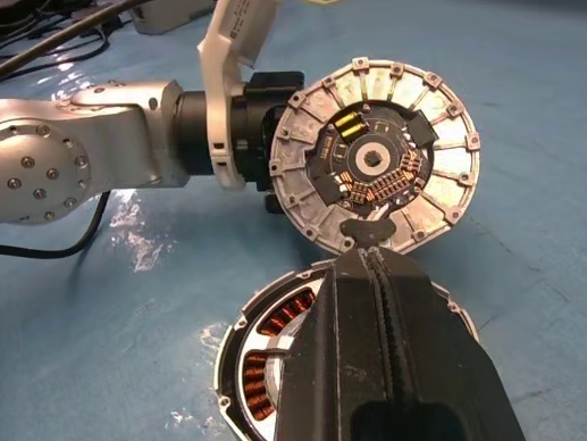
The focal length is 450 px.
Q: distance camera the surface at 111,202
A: Estimated at 32.7 cm.
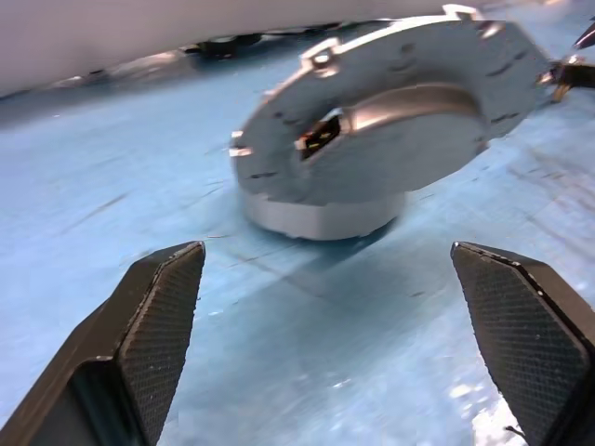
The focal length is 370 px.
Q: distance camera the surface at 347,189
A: Estimated at 13.1 cm.
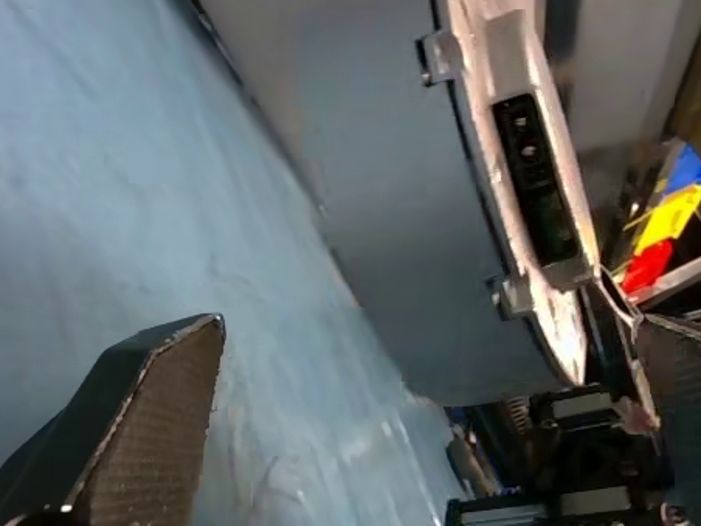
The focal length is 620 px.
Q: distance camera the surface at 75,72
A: Estimated at 27.2 cm.
